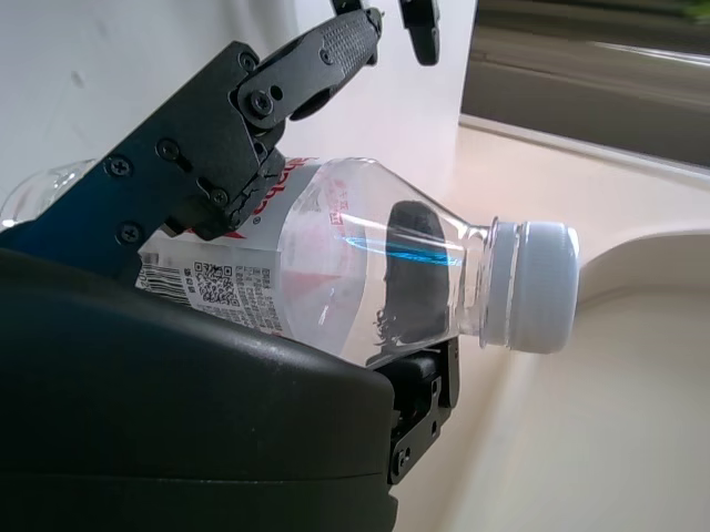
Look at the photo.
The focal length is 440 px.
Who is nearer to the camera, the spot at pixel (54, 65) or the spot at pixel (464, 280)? spot at pixel (464, 280)
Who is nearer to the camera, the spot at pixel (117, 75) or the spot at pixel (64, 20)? spot at pixel (64, 20)
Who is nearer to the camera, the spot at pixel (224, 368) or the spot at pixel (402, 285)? spot at pixel (224, 368)
